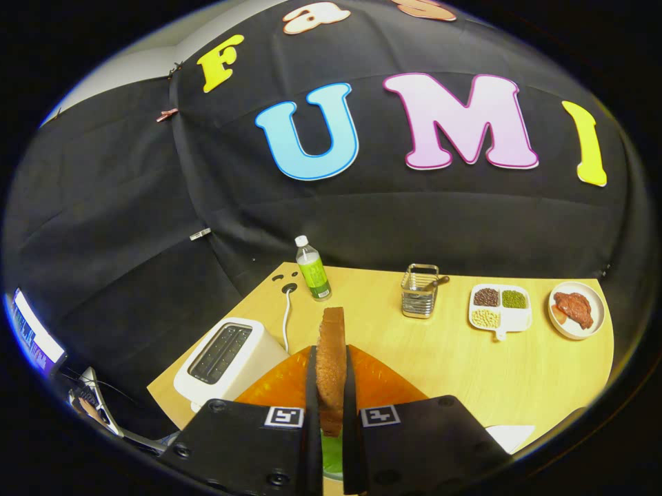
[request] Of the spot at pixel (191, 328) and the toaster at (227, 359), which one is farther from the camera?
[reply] The spot at pixel (191, 328).
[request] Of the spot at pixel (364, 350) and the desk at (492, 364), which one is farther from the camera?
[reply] The spot at pixel (364, 350).
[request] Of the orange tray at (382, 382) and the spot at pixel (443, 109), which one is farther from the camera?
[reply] The spot at pixel (443, 109).
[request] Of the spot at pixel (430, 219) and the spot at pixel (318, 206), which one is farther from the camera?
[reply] The spot at pixel (318, 206).
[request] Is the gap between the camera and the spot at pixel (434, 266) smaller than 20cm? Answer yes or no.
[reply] No.
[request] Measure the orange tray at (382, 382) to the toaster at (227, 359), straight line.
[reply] 29.4cm.
